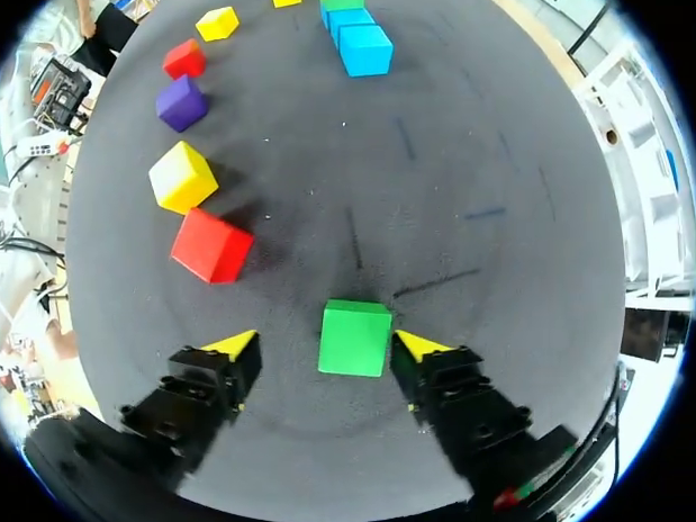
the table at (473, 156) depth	0.13m
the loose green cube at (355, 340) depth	0.10m
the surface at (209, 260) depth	0.10m
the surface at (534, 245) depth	0.13m
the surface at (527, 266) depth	0.13m
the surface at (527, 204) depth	0.13m
